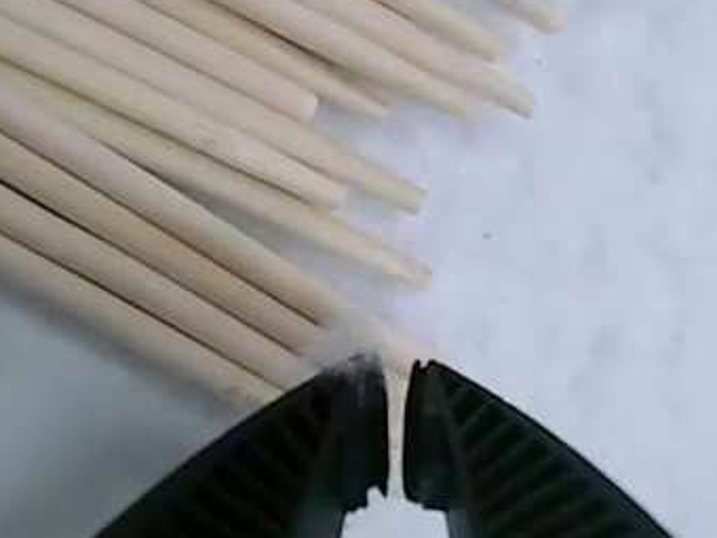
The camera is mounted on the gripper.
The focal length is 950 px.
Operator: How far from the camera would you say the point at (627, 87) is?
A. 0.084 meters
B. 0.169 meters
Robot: B
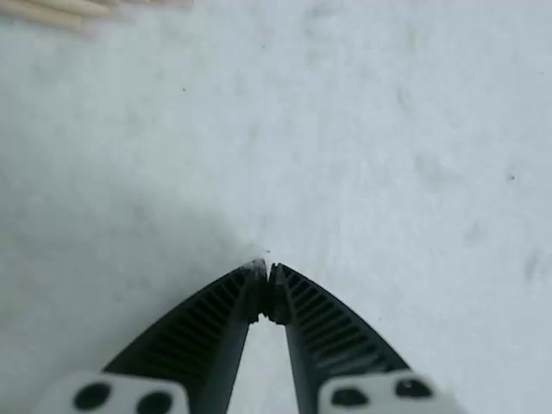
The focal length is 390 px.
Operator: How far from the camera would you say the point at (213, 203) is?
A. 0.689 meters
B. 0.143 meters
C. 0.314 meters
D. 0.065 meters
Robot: B
